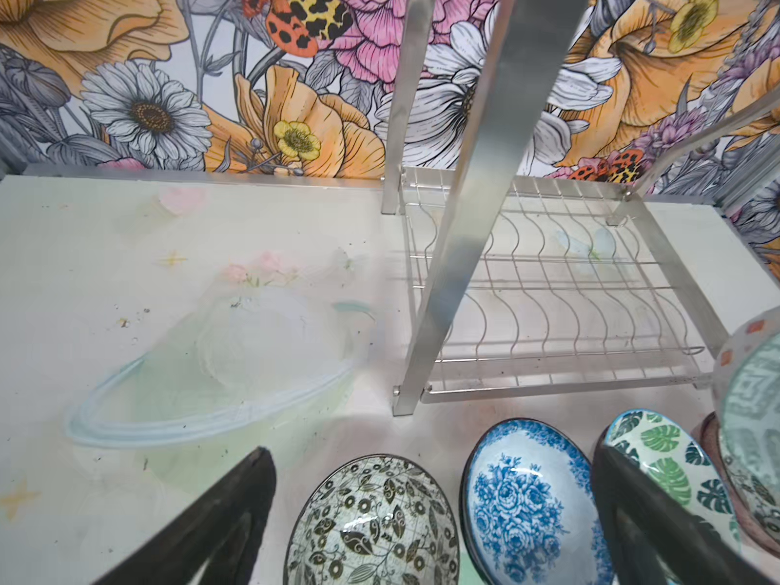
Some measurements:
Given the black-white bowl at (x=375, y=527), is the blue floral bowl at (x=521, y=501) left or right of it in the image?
Right.
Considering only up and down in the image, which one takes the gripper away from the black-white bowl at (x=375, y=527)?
Up.
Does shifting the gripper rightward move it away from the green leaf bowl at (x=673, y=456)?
No.
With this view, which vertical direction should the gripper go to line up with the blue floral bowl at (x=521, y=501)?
Down.
